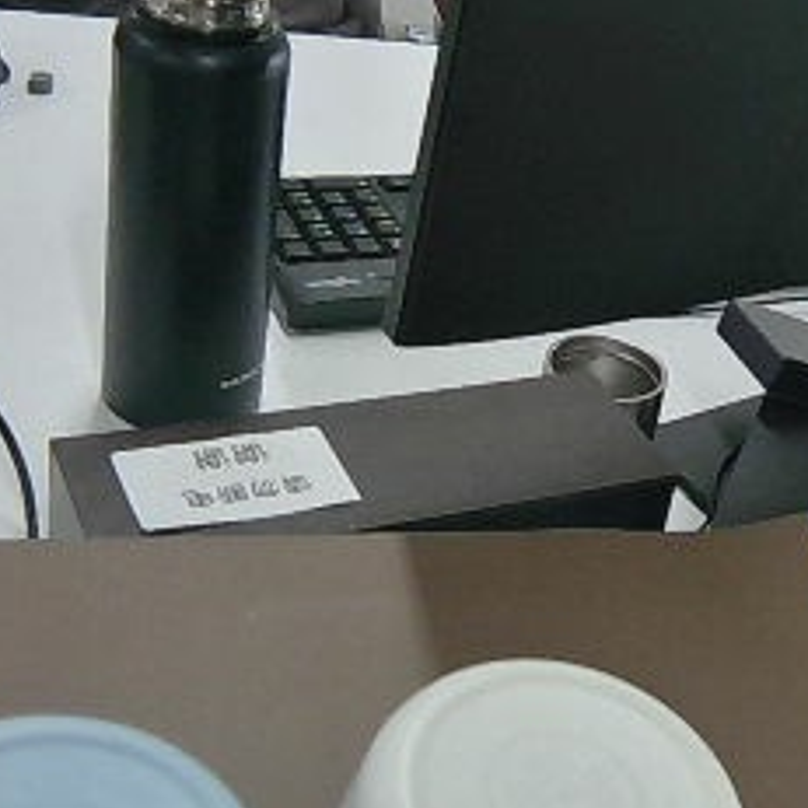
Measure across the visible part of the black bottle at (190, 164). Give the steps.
Actual size ≈ 6.5 cm
Endpoints: (110, 159), (274, 171)
Size in pixels = √((274 − 110)² + (171 − 159)²) = 164 px
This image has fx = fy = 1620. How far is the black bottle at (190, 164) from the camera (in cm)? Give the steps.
Depth = focal length × actual size / size in pixels = 1620 × 6.5 / 164 = 64.2 cm
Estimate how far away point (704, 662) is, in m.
0.50
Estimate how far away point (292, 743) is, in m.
0.44
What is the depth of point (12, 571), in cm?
47.9
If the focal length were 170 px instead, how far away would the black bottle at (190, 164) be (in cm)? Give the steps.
Depth = focal length × actual size / size in pixels = 170 × 6.5 / 164 = 6.7 cm
